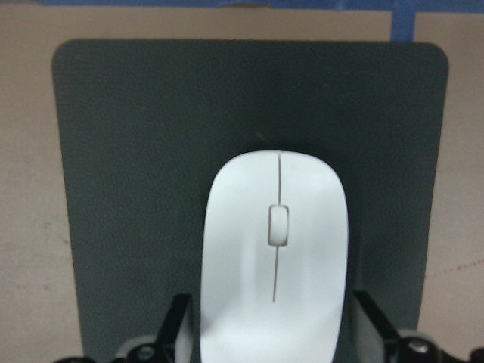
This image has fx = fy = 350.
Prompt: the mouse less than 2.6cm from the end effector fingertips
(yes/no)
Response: No.

